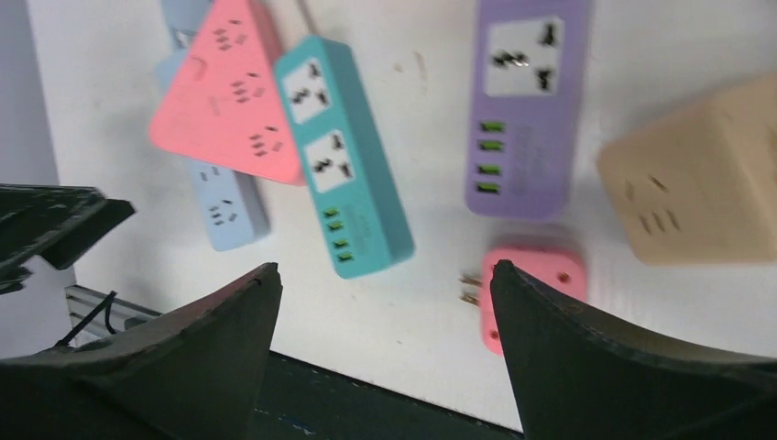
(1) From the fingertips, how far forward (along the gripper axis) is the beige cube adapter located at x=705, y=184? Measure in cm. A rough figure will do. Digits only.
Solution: 2
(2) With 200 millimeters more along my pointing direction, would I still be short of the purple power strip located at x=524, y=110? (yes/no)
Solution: no
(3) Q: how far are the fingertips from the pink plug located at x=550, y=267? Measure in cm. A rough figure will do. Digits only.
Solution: 11
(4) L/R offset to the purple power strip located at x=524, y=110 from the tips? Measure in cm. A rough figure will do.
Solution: 7 right
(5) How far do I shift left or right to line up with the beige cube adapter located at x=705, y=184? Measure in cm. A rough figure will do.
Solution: 11 right
